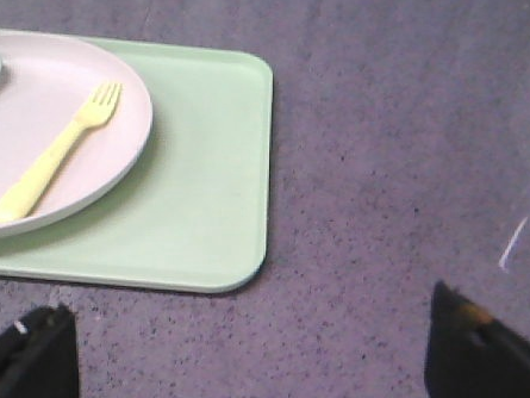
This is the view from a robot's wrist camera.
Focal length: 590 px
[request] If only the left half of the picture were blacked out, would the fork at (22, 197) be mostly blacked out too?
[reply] yes
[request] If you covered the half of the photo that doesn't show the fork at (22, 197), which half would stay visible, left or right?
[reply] left
